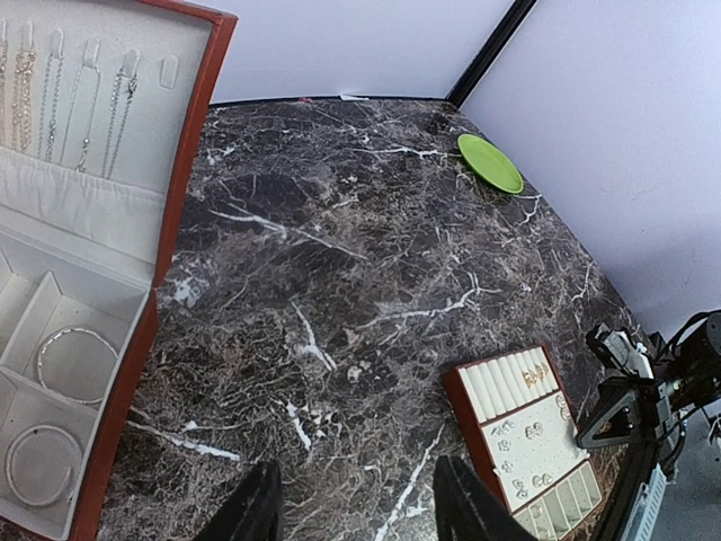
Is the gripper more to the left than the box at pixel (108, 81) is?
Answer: No.
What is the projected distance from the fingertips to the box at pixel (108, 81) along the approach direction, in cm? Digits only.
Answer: 12.9
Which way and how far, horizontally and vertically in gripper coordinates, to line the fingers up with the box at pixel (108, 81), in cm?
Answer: 13.5 left, then 11.5 up
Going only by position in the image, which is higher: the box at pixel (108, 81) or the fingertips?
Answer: The box at pixel (108, 81).
